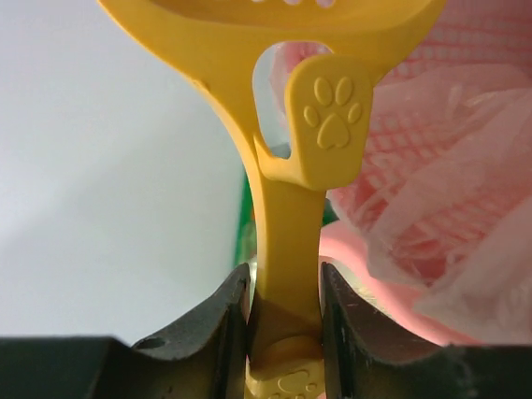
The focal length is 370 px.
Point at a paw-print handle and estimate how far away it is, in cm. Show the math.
Location: (329, 86)
Edges: (302, 186), (336, 55)
Size in pixels = √((336 - 302)² + (186 - 55)²) = 135 px
True size ≈ 3.2 cm
Distance = focal length · true size / size in pixels = 370 · 3.2 / 135 = 8.8 cm
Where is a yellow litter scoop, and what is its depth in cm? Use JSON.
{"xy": [213, 39], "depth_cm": 8.7}
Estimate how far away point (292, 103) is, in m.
0.085
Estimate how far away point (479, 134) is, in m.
0.162
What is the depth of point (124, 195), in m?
0.590
